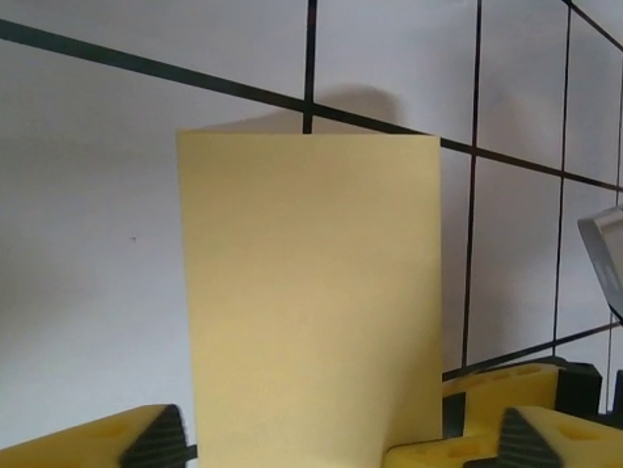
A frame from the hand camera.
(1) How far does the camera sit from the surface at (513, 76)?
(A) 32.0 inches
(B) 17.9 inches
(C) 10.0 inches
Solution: (C)
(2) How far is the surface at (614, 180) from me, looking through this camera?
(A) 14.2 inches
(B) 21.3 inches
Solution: (A)
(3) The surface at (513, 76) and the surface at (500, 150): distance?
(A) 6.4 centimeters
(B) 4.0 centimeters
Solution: (B)
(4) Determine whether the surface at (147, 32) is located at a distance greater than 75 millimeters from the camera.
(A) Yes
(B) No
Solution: (A)
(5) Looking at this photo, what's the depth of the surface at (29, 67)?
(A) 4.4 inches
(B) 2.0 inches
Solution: (A)
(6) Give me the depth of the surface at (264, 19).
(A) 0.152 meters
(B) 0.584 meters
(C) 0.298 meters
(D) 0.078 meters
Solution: (A)
